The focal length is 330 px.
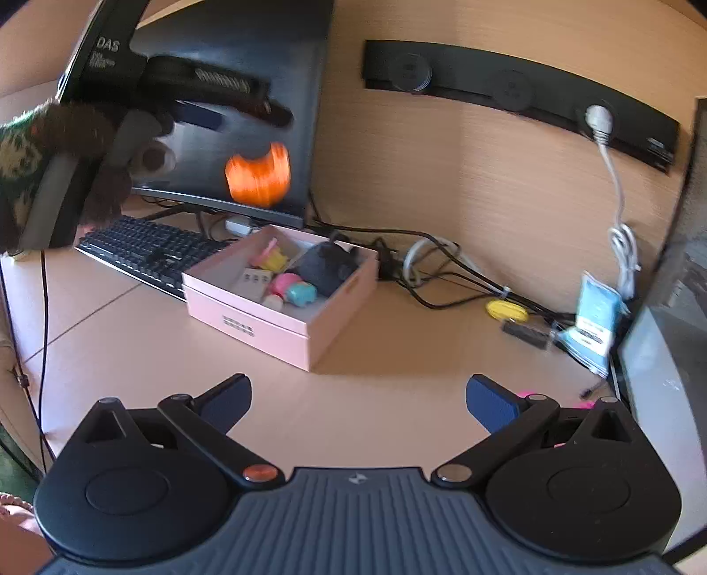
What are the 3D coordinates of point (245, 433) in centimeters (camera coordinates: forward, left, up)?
(28.4, 10.4, -12.3)

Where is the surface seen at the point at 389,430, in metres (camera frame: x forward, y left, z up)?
(0.306, -0.032, -0.123)

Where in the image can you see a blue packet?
(594, 319)

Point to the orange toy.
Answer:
(257,175)

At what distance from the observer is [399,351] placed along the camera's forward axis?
403mm

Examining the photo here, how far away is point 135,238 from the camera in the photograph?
518 millimetres

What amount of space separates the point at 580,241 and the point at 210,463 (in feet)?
1.693

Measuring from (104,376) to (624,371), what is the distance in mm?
654

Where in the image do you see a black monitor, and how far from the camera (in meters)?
[247, 133], 0.455 meters

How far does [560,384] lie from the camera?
367mm

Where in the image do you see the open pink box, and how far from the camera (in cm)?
(260,323), 35.6 cm

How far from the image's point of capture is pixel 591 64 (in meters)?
0.273

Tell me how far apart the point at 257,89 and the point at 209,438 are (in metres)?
0.208

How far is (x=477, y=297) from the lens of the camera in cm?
49.6

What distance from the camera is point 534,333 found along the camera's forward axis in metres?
0.426

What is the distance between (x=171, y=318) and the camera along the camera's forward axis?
40.7 cm

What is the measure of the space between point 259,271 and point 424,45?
42.4cm

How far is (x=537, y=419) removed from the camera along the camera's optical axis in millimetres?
75

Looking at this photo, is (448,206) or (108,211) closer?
(108,211)

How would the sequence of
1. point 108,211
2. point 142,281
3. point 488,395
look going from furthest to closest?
point 142,281 > point 108,211 > point 488,395

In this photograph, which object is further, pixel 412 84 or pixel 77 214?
pixel 412 84
